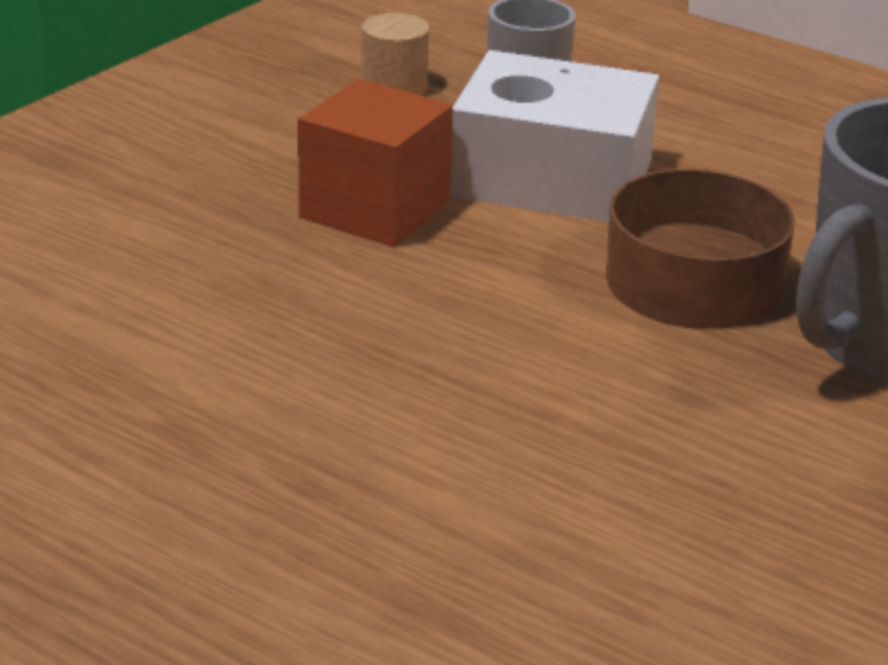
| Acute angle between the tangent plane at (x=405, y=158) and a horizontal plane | 90° |
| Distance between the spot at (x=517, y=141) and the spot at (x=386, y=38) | 117 millimetres |
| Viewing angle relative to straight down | 57° |
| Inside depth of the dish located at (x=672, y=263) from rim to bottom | 25 millimetres |
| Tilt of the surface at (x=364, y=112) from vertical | 90° |
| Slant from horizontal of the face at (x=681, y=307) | 88° |
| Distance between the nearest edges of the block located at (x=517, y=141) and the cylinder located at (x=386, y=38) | 48 millimetres |
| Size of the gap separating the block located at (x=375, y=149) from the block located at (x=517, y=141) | 3 millimetres |
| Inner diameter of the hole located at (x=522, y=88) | 28 millimetres |
